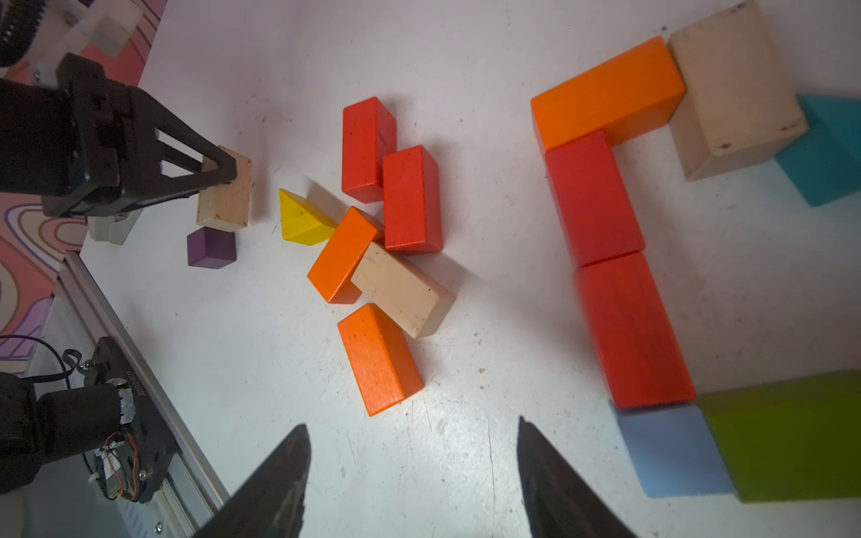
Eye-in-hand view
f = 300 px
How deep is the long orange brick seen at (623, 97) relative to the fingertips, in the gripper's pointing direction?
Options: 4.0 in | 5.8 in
4.0 in

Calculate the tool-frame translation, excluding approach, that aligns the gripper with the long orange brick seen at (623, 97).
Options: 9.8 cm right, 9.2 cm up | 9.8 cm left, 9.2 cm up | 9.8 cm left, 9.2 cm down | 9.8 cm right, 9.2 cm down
9.8 cm right, 9.2 cm up

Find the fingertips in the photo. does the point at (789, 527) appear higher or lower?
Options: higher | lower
lower

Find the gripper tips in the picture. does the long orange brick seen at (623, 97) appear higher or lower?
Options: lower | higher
higher

